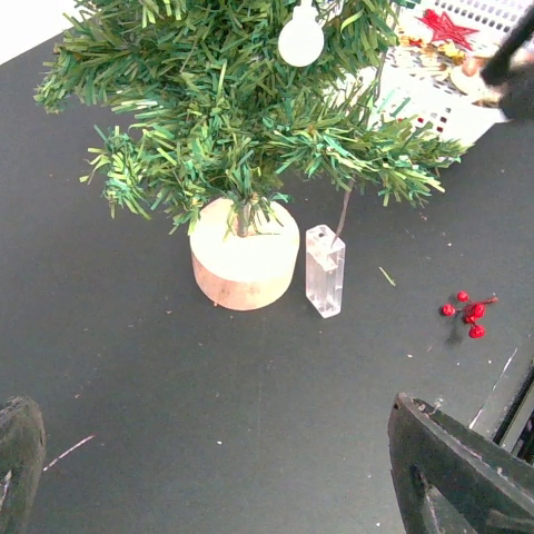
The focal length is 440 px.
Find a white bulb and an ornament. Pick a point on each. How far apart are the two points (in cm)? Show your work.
White bulb: at (302, 33), depth ≈ 14.7 cm
Ornament: at (445, 30), depth ≈ 59.3 cm
Offset in the image plane ≈ 37.9 cm
Depth offset = 59.3 − 14.7 = 44.6 cm
Straight-line distance = √(offset in the image plane² + depth offset²) = √(37.9² + 44.6²) = 58.5 cm
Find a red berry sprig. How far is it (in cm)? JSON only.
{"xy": [473, 312], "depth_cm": 37.5}
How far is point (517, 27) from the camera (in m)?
0.241
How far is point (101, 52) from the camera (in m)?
0.210
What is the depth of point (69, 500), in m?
0.314
